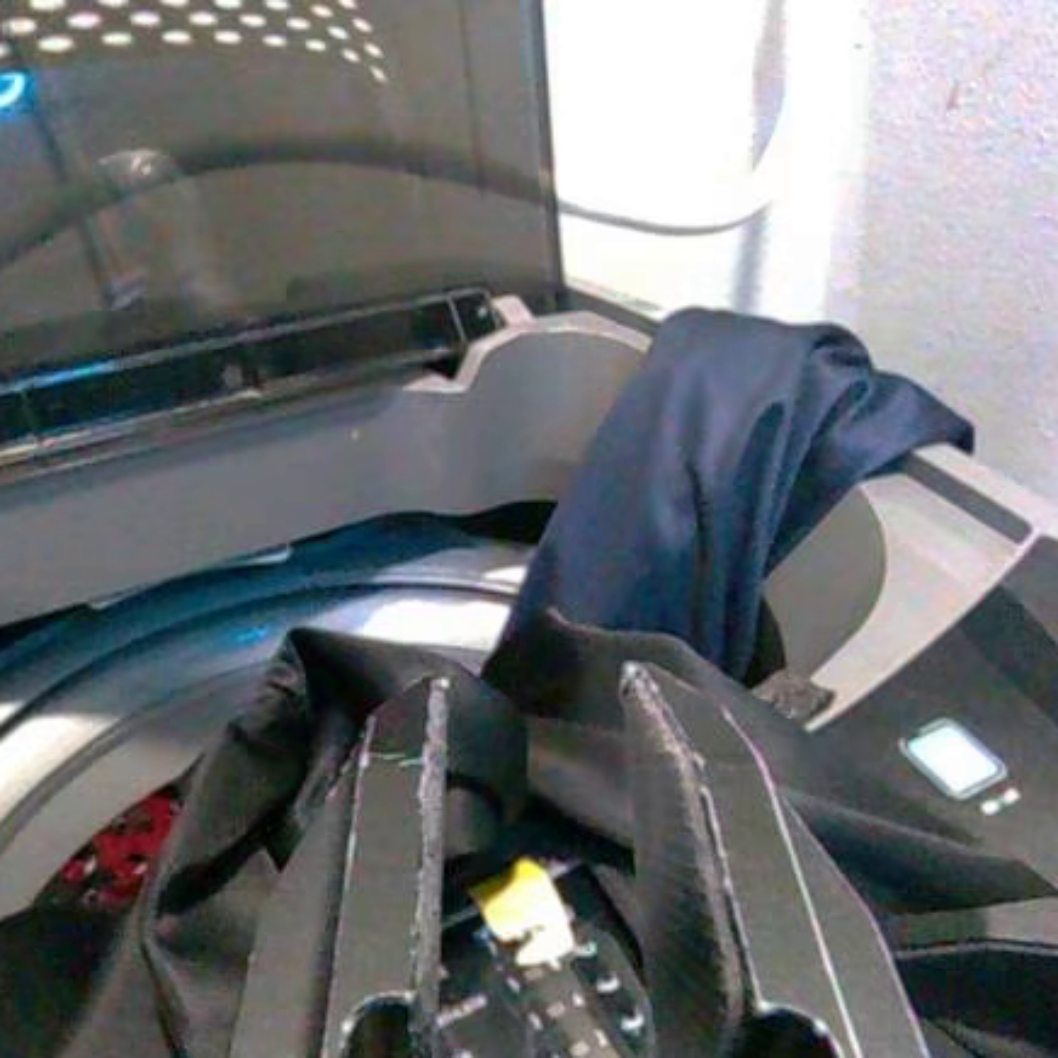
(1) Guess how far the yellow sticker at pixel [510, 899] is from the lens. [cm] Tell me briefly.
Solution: About 20.6 cm from the camera.
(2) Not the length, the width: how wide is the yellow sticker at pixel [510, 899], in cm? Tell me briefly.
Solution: Looks like 1.6 cm.
